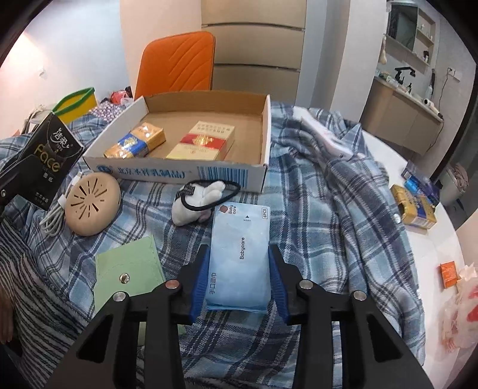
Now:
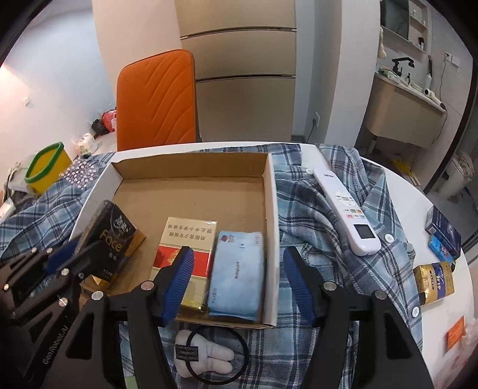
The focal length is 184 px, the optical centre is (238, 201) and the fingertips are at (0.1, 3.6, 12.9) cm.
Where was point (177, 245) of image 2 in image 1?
[200, 134]
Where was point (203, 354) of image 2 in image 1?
[199, 194]
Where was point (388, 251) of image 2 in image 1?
[361, 161]
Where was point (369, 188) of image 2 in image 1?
[346, 132]
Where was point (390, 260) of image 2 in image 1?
[362, 167]
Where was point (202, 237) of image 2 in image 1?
[222, 131]
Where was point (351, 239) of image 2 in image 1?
[327, 143]
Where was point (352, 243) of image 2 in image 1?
[327, 146]
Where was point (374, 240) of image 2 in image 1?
[347, 149]
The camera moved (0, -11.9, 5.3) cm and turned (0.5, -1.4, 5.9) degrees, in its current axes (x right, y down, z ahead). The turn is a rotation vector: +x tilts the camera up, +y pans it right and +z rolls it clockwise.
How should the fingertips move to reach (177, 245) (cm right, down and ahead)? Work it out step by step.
Match in image 1: (200, 134)
Lens distortion: too large to triangulate
Depth ≈ 16.6 cm
Right of the camera ≈ -5.9 cm
Down from the camera ≈ 4.1 cm
From the fingertips = (right, down, depth) - fingertips = (-5.9, 4.1, 16.6) - (0.1, 3.6, 12.9) = (-6.0, 0.5, 3.7) cm
Between the fingers? no
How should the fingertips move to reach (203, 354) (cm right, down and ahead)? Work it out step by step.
Match in image 1: (199, 194)
Lens distortion: too large to triangulate
Depth ≈ 10.3 cm
Right of the camera ≈ -2.7 cm
Down from the camera ≈ 11.7 cm
From the fingertips = (right, down, depth) - fingertips = (-2.7, 11.7, 10.3) - (0.1, 3.6, 12.9) = (-2.8, 8.1, -2.6) cm
Between the fingers? no
